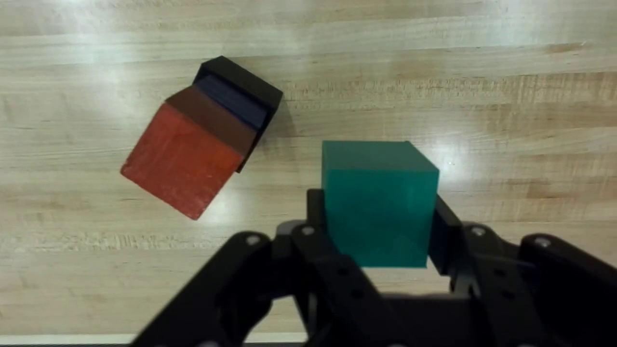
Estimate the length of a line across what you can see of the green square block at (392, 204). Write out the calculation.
Real size ≈ 4.5 cm
Opposite edges: (324, 203), (435, 205)
Apparent size = √((435 - 324)² + (205 - 203)²) = 111 px
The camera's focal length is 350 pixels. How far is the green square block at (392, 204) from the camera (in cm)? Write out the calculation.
Distance from the camera = focal length × real size / apparent size = 350 × 4.5 / 111 = 14.2 cm
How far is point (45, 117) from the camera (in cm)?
35.2
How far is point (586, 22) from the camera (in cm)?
30.9
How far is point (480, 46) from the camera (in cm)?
31.7
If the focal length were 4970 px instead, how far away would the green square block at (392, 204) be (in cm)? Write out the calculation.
Distance from the camera = focal length × real size / apparent size = 4970 × 4.5 / 111 = 201.5 cm
